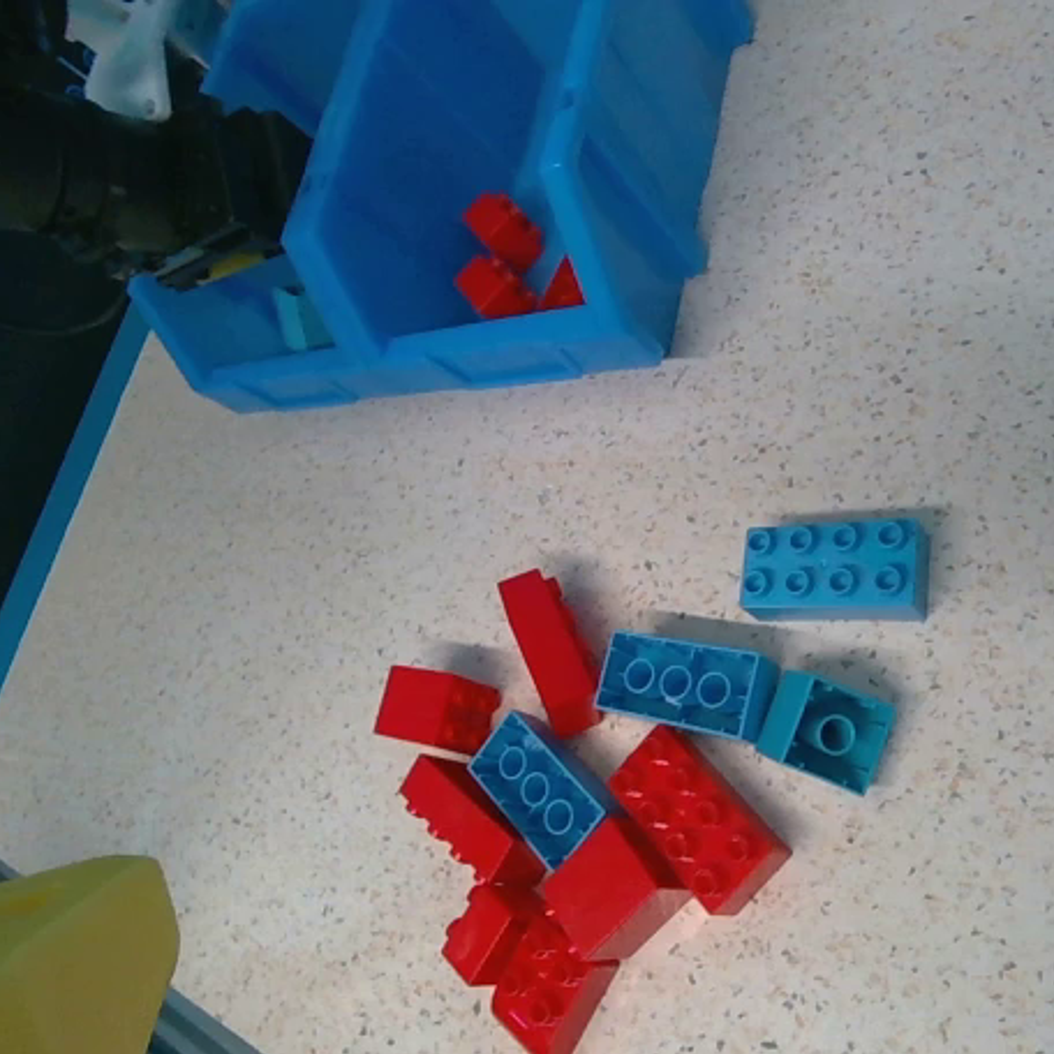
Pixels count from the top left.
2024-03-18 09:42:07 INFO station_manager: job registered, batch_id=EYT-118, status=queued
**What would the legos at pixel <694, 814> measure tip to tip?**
roughly 6.6 cm

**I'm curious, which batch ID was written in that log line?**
The batch ID in the log line is EYT-118.

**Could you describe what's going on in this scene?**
A group of toy building bricks lies scattered on a pale speckled tabletop. Behind them are open plastic bins that already hold a few bricks. Dark machinery is visible in the upper left corner, and a yellow object pokes in at the lower left.

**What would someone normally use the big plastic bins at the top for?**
Storing and sorting small items

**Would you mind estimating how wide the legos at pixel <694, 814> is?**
roughly 3.4 cm

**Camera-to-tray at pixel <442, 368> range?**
roughly 43.6 cm

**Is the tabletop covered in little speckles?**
Yes, the pale surface is dotted with small speckles.

